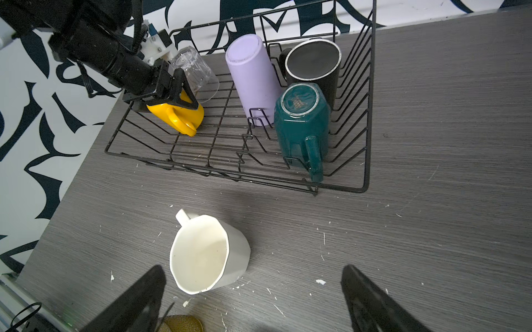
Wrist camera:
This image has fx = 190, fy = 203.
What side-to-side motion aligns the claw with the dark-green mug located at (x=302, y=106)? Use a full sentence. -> In the left-right direction, the dark-green mug located at (x=302, y=106) is displaced from the claw by 54 mm right.
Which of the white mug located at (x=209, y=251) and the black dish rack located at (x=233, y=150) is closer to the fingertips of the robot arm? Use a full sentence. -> Among the white mug located at (x=209, y=251) and the black dish rack, the end effector's fingertips are closer to the white mug.
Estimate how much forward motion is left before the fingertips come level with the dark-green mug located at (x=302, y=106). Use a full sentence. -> In the gripper's forward direction, the gap from the tips to the dark-green mug located at (x=302, y=106) measures 171 mm.
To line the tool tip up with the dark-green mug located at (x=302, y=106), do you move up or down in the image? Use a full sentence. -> In the camera picture, the vertical way to aim at the dark-green mug located at (x=302, y=106) is up.
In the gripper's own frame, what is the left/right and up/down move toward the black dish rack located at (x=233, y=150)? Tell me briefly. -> Move 52 mm left and 61 mm down.
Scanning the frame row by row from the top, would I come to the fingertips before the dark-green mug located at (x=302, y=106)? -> No.
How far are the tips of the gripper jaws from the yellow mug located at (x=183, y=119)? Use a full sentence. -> The yellow mug located at (x=183, y=119) sits 357 mm from the gripper's fingertips.
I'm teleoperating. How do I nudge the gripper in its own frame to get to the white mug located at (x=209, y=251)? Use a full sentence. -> Move the gripper 77 mm left, 159 mm down and 148 mm forward.
